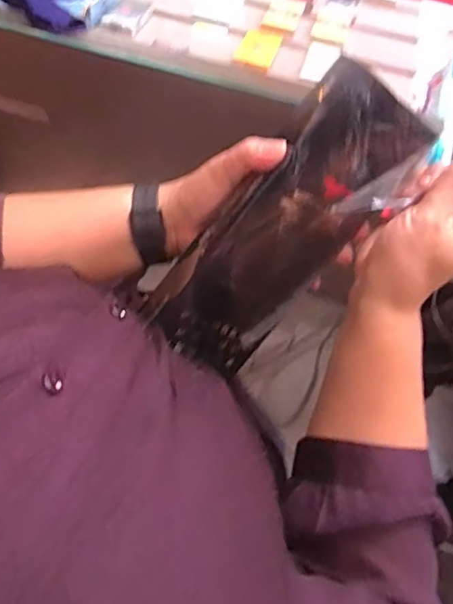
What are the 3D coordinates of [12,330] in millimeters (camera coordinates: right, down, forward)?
(-106, 9, 276)

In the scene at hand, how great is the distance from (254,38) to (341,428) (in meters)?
0.63

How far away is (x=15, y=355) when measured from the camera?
26.5cm

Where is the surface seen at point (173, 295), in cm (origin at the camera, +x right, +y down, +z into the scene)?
(-3.8, -1.2, 39.0)

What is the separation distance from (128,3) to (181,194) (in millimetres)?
573

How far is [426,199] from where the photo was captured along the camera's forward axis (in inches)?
13.96

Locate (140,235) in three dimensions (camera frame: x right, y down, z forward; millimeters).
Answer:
(-65, -56, 401)

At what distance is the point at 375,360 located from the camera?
1.215ft

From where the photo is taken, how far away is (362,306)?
376 mm

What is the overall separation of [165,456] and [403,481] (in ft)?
0.56

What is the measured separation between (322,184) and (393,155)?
2.64 inches

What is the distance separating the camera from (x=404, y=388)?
0.37m

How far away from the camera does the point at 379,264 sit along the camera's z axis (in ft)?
1.20

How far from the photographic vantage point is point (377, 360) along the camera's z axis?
370 mm

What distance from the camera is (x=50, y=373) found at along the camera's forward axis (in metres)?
0.27

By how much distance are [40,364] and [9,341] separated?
20mm

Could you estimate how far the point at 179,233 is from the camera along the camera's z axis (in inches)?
15.77
